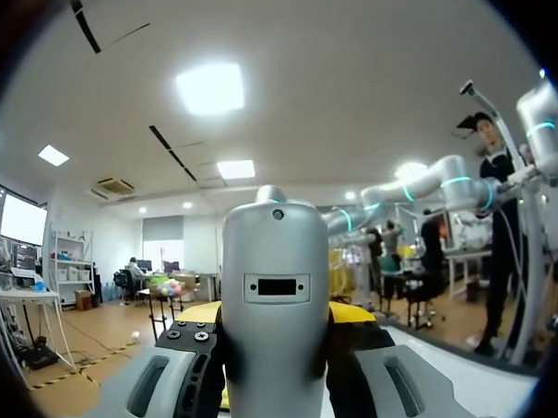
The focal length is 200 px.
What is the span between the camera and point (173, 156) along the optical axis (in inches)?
102.90

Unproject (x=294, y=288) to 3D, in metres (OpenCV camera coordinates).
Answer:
(0.006, 0.031, 0.071)

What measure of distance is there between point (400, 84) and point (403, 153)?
69.97 inches

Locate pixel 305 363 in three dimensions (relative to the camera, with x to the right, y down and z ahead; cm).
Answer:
(1.2, 6.6, 6.4)

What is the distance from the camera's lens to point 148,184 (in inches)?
129.85

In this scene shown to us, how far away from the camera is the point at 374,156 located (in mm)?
3134

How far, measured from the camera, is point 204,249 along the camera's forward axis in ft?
15.378

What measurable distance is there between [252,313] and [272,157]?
315.7 cm

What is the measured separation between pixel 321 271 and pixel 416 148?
385.8 cm

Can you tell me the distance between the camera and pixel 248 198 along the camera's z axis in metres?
4.587

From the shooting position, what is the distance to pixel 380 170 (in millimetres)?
3703

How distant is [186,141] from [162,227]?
3.428m

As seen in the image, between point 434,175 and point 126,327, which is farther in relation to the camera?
point 126,327

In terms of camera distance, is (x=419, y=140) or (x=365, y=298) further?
(x=419, y=140)

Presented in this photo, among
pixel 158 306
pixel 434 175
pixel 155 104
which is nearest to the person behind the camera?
pixel 434 175

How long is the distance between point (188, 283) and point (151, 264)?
325.3cm

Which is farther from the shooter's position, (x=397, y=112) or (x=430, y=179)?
(x=397, y=112)

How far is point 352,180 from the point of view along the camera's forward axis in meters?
4.154

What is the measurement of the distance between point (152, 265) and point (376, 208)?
5627 millimetres

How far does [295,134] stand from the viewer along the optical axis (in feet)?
8.396

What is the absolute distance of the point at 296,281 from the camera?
0.072 m

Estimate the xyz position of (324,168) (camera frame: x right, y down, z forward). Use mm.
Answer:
(854, -767, 3594)

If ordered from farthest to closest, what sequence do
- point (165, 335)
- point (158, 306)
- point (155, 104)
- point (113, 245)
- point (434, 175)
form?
point (113, 245), point (158, 306), point (155, 104), point (434, 175), point (165, 335)
